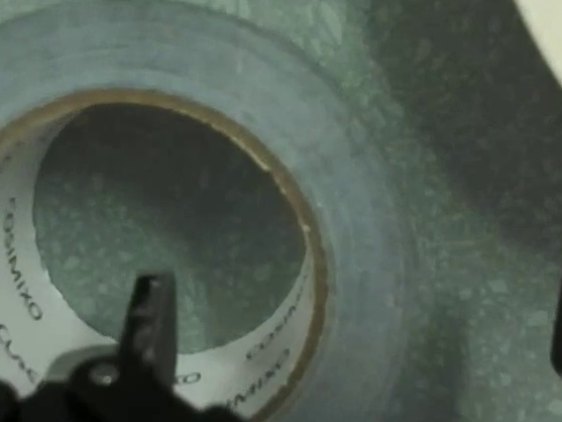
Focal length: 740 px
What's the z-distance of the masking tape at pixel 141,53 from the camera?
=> 13.8 cm
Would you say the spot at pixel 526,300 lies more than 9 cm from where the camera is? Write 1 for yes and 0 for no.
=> 1
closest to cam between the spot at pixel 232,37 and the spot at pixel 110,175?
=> the spot at pixel 232,37
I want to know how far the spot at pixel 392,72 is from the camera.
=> 19.1 cm
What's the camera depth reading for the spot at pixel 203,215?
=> 20.1 cm
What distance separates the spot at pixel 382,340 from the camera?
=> 15.3 cm
